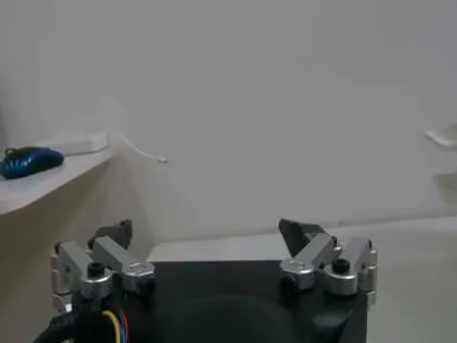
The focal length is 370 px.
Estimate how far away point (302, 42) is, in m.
0.638
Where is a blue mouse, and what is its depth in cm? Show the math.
Pixel: (25, 161)
Opposite edges: (0, 164), (62, 159)
Span in pixels = sqrt((62 - 0)^2 + (164 - 159)^2) = 62 px
Actual span: about 8.2 cm
Distance = focal length * actual span / span in pixels = 370 * 8.2 / 62 = 48.9 cm
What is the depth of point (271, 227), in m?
0.696
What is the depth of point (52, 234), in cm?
75.0
